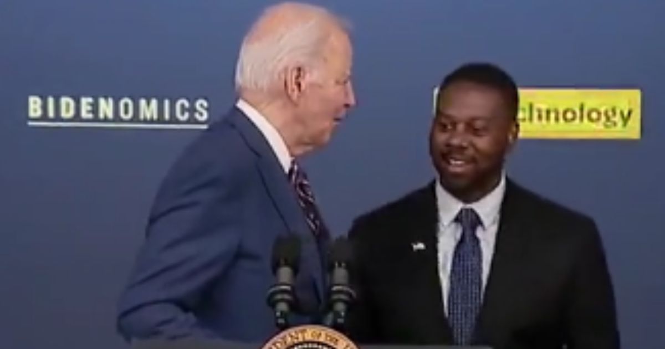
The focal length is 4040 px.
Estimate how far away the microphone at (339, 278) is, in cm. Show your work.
Edges: (345, 236), (338, 329)
Actual size across the view ≈ 14.0 cm
Apparent size = sqrt((345 - 338)^2 + (329 - 236)^2) = 93 px
Depth = focal length * actual size / apparent size = 4040 * 14.0 / 93 = 608.2 cm
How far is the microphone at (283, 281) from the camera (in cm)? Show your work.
Edges: (290, 234), (280, 330)
Actual size across the view ≈ 14.3 cm
Apparent size = sqrt((290 - 280)^2 + (330 - 234)^2) = 97 px
Depth = focal length * actual size / apparent size = 4040 * 14.3 / 97 = 595.6 cm
